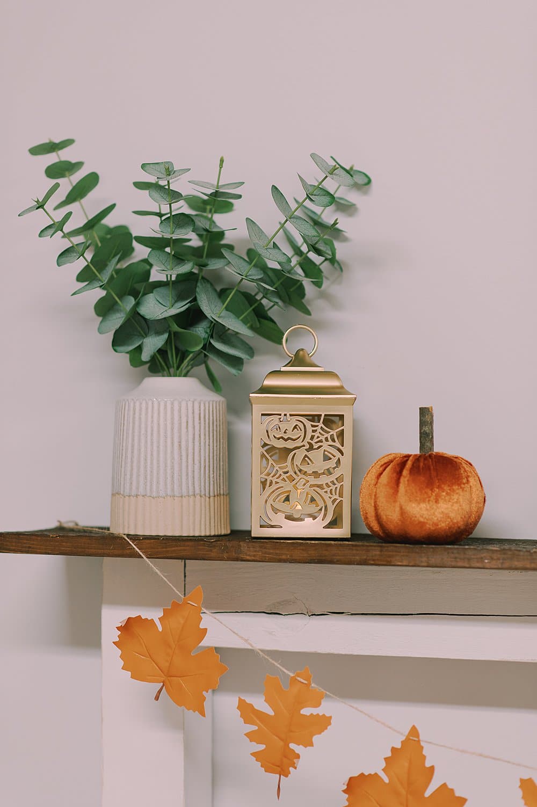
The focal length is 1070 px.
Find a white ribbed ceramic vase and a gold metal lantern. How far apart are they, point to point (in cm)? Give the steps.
White ribbed ceramic vase: pixel (169, 460), depth ≈ 111.0 cm
Gold metal lantern: pixel (301, 451), depth ≈ 108.5 cm
Difference across the image ≈ 13.6 cm
Depth difference = 111.0 − 108.5 = 2.5 cm
Straight-line distance = √(difference across the image² + depth difference²) = √(13.6² + 2.5²) = 13.8 cm
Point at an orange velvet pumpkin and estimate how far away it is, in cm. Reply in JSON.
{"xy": [421, 498], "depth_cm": 102.8}
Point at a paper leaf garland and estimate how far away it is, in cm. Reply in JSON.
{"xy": [172, 652], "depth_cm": 106.1}
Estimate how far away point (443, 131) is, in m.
1.216
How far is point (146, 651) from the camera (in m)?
1.067
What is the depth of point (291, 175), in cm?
124.4
